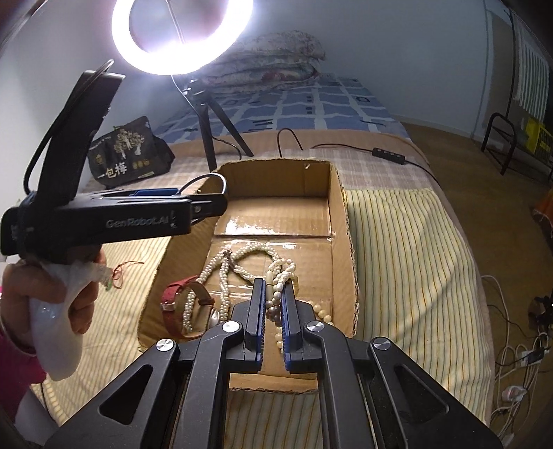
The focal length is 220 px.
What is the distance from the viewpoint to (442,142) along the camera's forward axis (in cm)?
111.1

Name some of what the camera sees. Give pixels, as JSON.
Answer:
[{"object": "cream pearl bracelet", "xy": [277, 280]}]

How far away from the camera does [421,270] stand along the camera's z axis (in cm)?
20.9

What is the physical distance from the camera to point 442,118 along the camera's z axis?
46.72 inches

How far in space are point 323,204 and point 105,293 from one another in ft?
1.18

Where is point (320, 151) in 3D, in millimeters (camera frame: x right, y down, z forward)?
(90, -148, 414)

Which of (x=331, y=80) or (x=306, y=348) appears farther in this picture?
(x=331, y=80)

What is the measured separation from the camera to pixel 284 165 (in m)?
0.29

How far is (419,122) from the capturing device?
4.224 feet

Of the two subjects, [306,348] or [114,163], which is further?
[114,163]

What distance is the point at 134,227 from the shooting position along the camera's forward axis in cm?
9.0

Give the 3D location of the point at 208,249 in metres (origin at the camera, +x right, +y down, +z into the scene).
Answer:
(-0.088, 0.032, 0.267)

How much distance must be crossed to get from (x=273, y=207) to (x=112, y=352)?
0.30 meters

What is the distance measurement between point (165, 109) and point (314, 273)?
1106 mm

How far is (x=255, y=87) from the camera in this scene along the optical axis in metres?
0.93

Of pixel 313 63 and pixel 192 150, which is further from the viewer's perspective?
pixel 313 63

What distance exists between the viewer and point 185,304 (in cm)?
20.8

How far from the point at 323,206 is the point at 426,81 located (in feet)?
5.38
